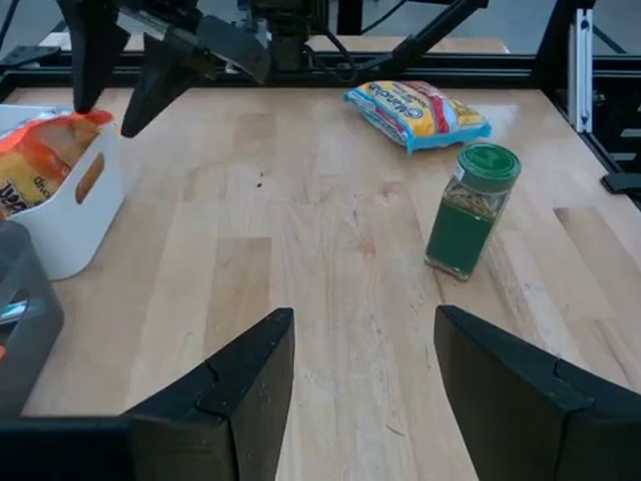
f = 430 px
the green lid @ (488, 162) left/right from fingers = 0.107 metres to the right
L/R offset from the gripper to the green-lidded spice jar @ (476, 194) = 0.099 metres to the right
horizontal and vertical fingertip correction for the packet @ (14, 173) = 0.215 metres to the left, 0.003 metres up
gripper-frame up/down to the green lid @ (488, 162) = 0.006 metres up
